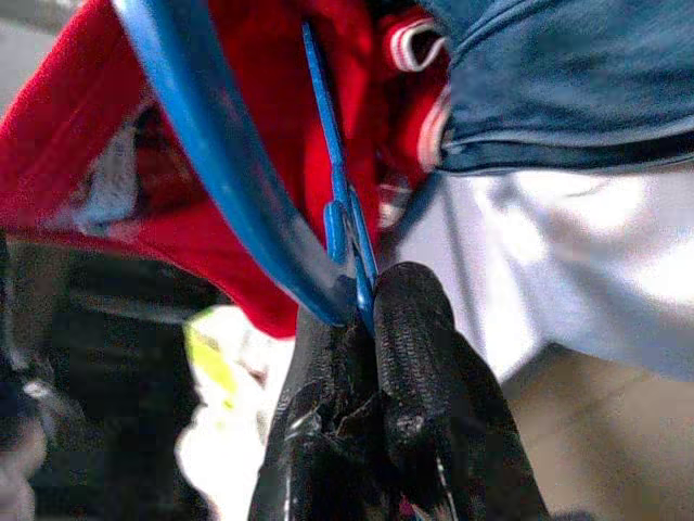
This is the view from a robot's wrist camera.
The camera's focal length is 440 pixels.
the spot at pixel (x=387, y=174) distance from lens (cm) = 25.0
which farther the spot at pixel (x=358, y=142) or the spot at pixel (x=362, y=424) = spot at pixel (x=358, y=142)
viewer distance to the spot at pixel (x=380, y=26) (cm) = 17.0
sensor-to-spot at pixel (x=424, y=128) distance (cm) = 20.6
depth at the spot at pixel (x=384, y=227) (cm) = 29.5
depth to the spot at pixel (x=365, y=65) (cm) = 17.9
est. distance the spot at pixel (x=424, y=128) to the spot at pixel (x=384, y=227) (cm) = 9.8
